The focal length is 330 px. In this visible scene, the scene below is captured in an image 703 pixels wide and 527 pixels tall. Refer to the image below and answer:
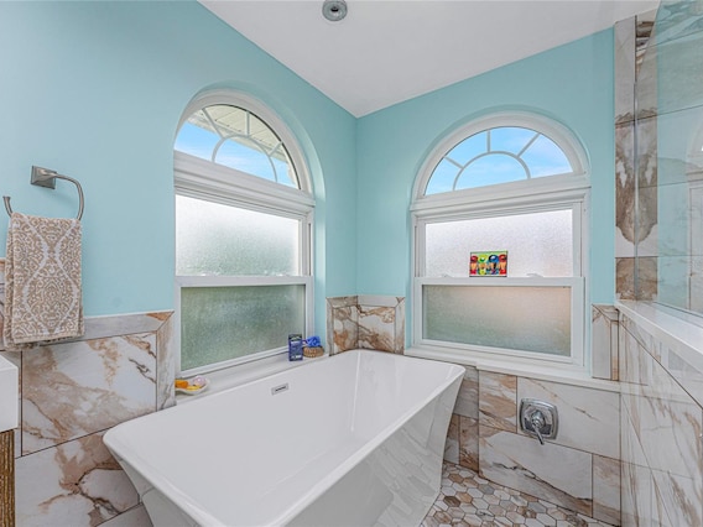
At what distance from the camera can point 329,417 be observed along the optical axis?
2.19 m

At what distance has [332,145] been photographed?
8.37 feet

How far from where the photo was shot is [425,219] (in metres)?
2.62

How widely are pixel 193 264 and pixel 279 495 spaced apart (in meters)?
1.27

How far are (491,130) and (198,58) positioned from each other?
1878 mm

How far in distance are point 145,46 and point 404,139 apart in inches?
68.7

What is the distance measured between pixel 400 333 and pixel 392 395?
0.45m

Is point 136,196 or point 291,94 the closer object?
point 136,196

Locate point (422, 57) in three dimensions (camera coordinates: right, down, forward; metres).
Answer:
(0.43, -1.27, 2.08)

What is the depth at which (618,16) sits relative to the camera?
181cm

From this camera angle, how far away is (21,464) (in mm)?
1065

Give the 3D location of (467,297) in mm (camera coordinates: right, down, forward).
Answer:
(818, 242, 2423)

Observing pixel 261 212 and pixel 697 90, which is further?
pixel 261 212

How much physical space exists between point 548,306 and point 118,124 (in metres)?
2.49

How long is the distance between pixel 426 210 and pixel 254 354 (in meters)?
1.60

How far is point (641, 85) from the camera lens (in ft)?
5.80

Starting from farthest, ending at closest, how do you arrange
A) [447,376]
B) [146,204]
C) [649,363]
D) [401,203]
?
[401,203] → [447,376] → [146,204] → [649,363]

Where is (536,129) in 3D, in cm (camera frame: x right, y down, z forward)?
(118, -86, 219)

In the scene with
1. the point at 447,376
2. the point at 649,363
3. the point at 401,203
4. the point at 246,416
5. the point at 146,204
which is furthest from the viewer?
the point at 401,203

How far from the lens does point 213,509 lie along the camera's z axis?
4.61 feet

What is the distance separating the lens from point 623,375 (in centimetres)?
172

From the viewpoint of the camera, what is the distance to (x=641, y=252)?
1.76 metres

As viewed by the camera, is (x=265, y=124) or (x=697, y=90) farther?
(x=265, y=124)
